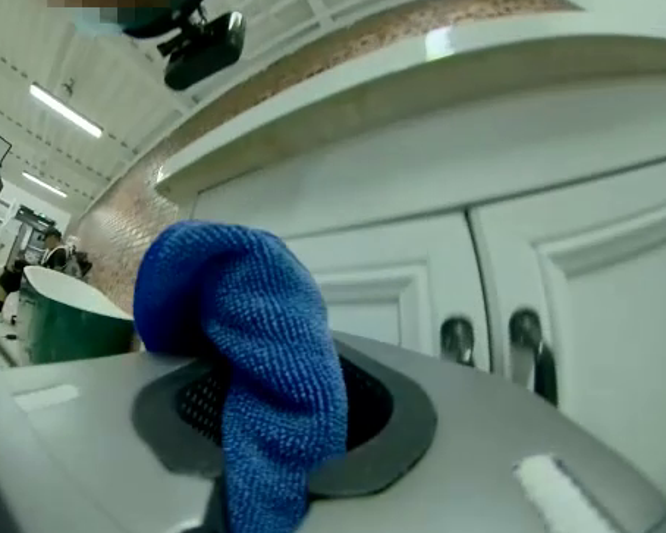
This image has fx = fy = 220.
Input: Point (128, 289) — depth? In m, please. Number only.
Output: 1.147
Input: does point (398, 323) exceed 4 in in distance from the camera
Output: yes
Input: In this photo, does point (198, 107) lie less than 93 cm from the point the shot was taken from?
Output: no
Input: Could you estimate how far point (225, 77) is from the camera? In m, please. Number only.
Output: 1.620
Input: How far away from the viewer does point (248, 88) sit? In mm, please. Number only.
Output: 1274
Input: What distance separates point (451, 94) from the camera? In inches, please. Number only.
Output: 5.6
